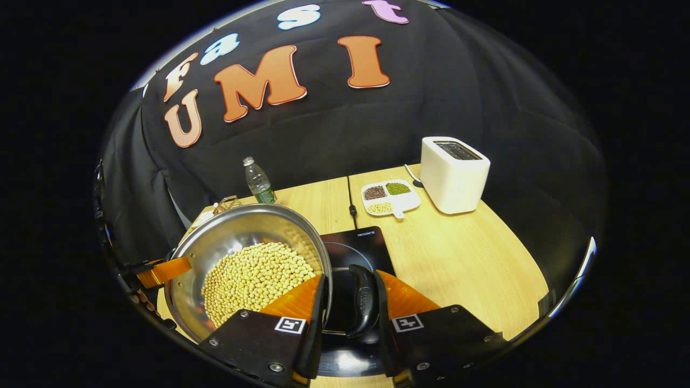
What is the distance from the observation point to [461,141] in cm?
38.5

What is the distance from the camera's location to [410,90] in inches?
20.57

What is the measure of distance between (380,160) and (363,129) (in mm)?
173

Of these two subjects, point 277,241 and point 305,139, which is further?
point 305,139

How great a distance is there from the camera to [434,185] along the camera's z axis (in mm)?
411

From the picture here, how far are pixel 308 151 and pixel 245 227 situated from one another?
0.501 meters

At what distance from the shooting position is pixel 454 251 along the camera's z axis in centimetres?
29.4

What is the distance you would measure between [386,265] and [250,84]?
783mm

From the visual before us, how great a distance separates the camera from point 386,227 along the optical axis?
1.317ft

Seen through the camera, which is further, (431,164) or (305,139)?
(305,139)

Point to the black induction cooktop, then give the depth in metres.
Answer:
(358,245), 0.319 metres

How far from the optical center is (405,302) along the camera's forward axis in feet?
0.272

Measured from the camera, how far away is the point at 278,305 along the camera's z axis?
8.1cm

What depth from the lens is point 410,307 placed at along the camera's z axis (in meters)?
0.075

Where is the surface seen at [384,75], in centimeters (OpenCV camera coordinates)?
(14.0, -52.0, 48.6)

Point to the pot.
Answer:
(237, 231)

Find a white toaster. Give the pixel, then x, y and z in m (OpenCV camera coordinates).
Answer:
[454, 172], at (0.227, -0.059, 0.310)

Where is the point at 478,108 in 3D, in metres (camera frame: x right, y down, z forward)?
(0.616, -0.472, 0.524)

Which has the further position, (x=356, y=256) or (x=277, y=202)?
(x=277, y=202)

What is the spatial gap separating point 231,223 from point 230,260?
0.070 metres
